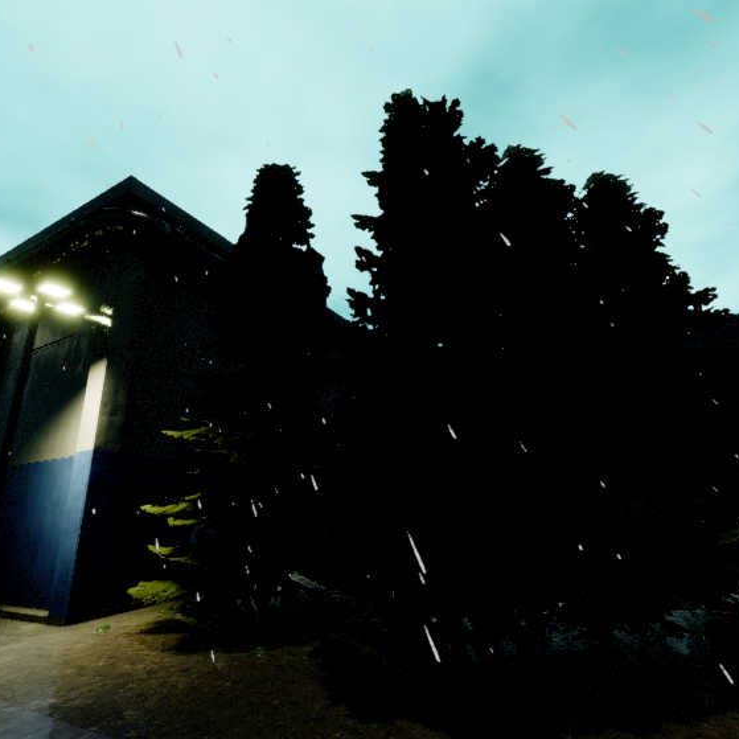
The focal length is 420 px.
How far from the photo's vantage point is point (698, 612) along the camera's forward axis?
37.0ft

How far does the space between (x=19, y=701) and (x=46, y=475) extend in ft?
35.0

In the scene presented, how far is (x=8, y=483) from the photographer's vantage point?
17.2 meters

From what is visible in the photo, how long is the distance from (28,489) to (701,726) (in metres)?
20.7

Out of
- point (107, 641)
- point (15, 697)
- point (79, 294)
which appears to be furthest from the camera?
point (79, 294)

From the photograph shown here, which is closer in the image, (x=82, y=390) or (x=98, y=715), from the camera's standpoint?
(x=98, y=715)

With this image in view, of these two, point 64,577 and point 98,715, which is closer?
point 98,715

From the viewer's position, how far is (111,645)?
1045cm

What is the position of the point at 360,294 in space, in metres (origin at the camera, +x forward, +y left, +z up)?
(11.34, 0.26, 2.06)

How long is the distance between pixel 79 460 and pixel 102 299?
6.19 meters

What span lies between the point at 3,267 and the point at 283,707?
21982 mm

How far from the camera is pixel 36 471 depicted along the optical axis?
1644cm

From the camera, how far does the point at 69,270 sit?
19.5 meters

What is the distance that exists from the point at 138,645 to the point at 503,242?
13.3 m

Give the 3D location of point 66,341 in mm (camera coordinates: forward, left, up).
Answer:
(17883, 12896, 1234)

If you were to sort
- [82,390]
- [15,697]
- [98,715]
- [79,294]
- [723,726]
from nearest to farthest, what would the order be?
[723,726] < [98,715] < [15,697] < [82,390] < [79,294]

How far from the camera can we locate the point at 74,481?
1417cm

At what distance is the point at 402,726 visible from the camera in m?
6.10

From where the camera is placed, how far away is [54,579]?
1334 centimetres

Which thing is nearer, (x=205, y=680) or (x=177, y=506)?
(x=205, y=680)

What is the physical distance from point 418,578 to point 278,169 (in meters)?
15.7

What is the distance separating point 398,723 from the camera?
243 inches

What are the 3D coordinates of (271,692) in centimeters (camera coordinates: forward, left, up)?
(742, 172, -563)
